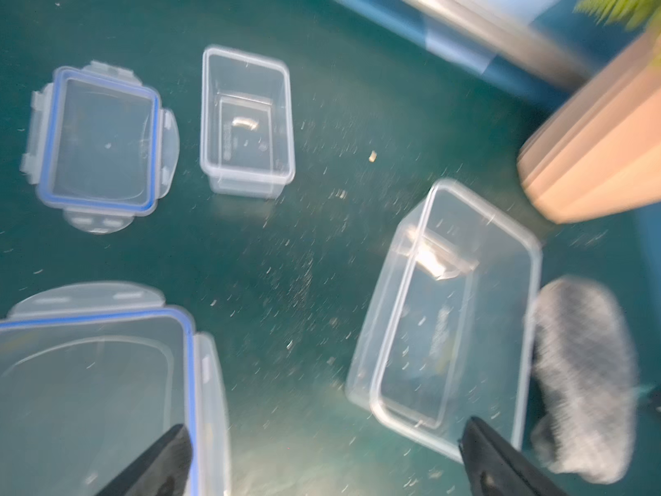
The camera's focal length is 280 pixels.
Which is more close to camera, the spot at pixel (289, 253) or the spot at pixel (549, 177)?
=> The spot at pixel (289, 253) is nearer the lens.
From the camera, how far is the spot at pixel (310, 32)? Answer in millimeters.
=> The depth is 404 millimeters.
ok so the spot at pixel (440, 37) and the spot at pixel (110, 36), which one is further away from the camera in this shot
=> The spot at pixel (440, 37).
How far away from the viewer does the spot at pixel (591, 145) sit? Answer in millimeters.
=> I'd estimate 377 millimeters.
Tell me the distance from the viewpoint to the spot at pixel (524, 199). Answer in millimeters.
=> The depth is 463 millimeters.
